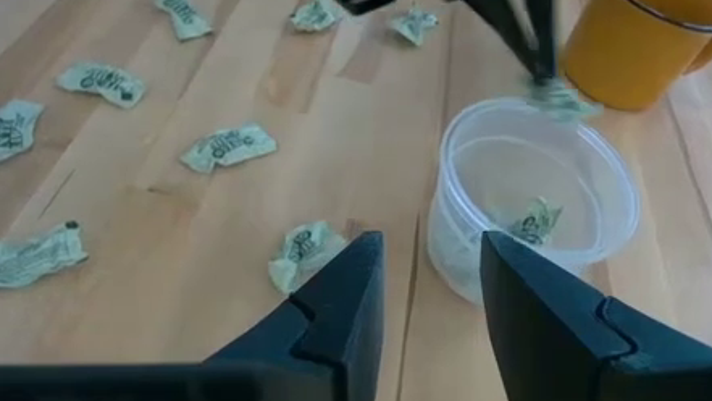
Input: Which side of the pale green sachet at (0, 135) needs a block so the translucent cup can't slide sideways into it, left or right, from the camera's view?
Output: Right
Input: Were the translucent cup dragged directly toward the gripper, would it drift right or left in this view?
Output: Left
